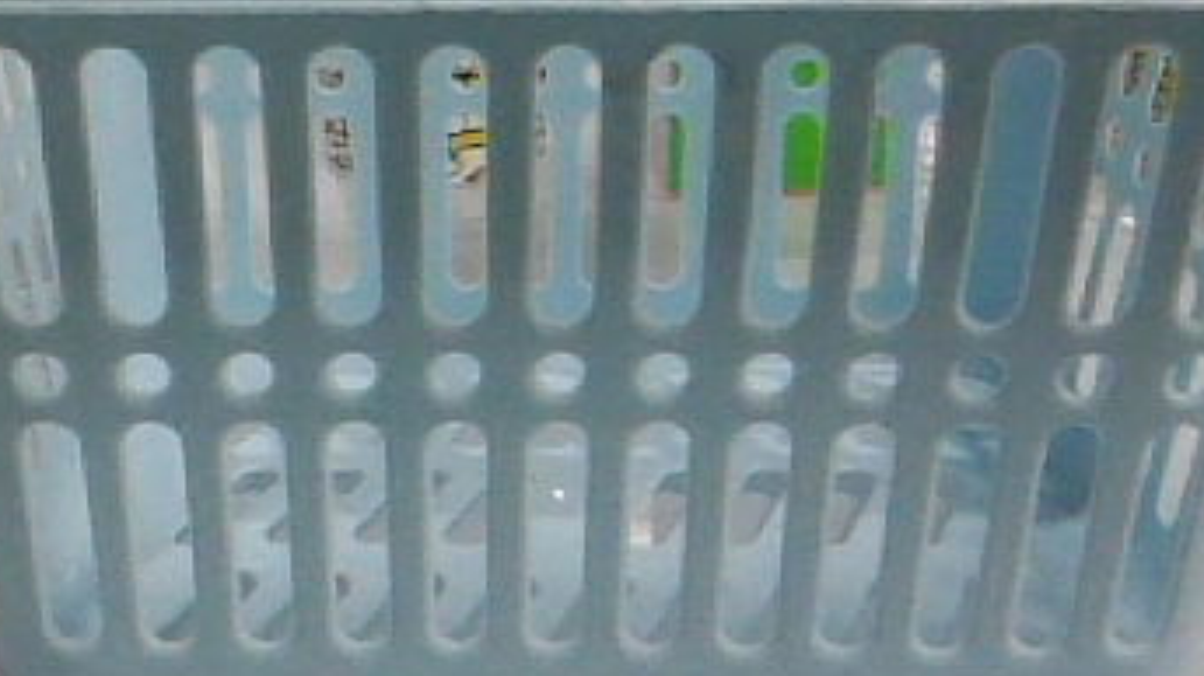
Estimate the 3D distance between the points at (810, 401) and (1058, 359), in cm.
4.5
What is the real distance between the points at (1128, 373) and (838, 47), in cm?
8.6
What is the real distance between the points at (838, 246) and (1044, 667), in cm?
10.7
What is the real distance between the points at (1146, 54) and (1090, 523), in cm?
9.5
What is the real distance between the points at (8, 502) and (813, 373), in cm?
15.4
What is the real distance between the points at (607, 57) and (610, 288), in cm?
4.3
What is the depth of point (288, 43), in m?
0.286
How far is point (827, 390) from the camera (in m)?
0.314
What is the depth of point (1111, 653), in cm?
34.5
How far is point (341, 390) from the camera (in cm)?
31.7
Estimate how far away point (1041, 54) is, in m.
0.286
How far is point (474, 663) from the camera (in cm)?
34.5
